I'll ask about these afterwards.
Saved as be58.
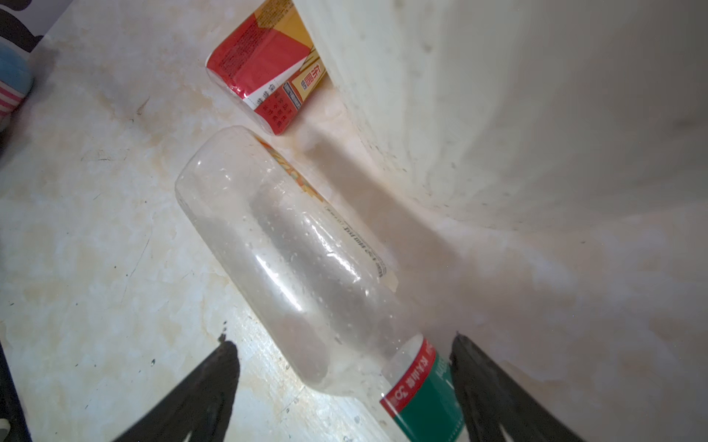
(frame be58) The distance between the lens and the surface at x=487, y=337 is 13.8 centimeters.
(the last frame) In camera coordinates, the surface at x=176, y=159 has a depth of 23.6 centimeters.
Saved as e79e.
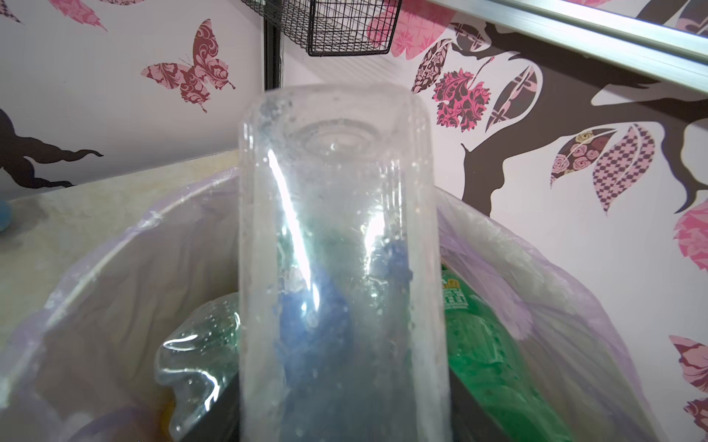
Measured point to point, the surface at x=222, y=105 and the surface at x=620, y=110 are 73.1 centimeters apart.
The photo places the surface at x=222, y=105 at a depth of 63.9 centimeters.
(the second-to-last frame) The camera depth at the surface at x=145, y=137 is 25.6 centimeters.
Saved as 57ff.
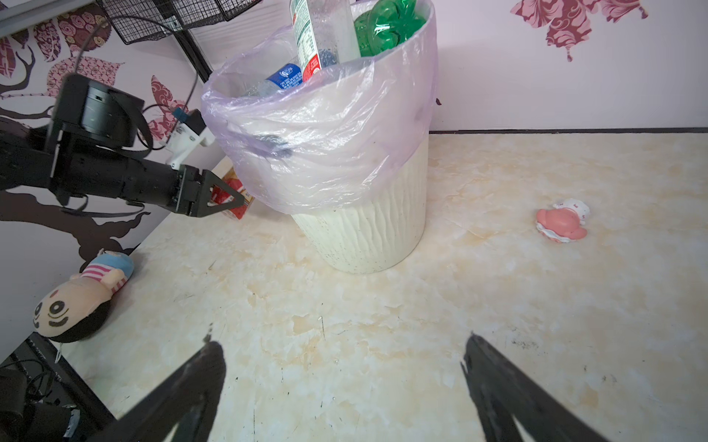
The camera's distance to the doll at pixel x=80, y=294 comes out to 47.7 centimeters.
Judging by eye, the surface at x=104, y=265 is 53.5 centimeters from the camera.
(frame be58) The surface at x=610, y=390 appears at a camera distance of 12.0 centimeters.
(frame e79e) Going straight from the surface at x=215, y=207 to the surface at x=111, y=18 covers 53.3 centimeters.
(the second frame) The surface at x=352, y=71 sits 49.5 centimeters from the camera.
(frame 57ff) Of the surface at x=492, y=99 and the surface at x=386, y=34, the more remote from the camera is the surface at x=492, y=99.
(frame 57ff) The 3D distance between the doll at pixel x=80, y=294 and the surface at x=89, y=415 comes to 20.2 centimeters.
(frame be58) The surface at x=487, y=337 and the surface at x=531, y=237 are 5.9 centimeters apart.
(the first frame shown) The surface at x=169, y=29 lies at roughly 29.2 centimeters from the camera.
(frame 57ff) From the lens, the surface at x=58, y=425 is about 36.5 centimeters away.
